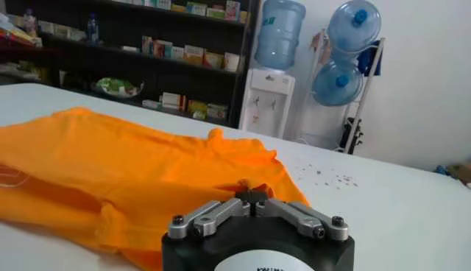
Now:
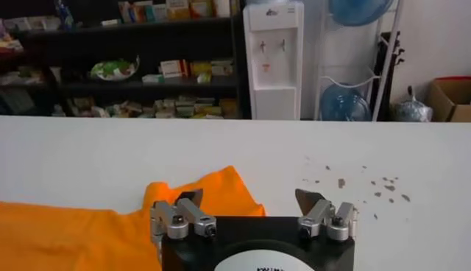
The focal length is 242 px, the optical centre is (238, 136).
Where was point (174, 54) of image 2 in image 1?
[178, 89]
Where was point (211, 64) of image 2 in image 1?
[208, 106]
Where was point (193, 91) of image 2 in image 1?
hidden
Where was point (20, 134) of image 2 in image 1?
[74, 102]
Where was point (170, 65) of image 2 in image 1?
[171, 97]
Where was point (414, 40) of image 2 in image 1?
[371, 129]
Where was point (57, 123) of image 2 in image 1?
[103, 102]
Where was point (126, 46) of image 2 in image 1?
[136, 71]
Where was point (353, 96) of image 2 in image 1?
hidden
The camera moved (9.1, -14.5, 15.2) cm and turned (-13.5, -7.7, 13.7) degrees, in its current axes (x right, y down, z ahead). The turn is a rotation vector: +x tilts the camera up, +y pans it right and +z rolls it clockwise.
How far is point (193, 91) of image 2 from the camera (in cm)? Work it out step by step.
In image 1: hidden, so can't triangulate
Depth ≈ 192.8 cm
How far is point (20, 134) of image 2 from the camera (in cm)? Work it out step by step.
In image 1: (74, 102)
Lens distortion: small
Corrected for the turn = (74, 102) rotated by (13.5, 7.7, -13.7) degrees = (102, 82)
Parallax in x = 102 − 20 = 82 px
Pixels from centre = 102 − 238 = -136 px
Depth = (focal length × move right − pixels from centre × move ahead) / parallax = (242 × 9.1 − (-136) × 15.2) / 82 = (2202.2 − (-2067.2)) / 82 = 4269.4 / 82 = 52.1 cm
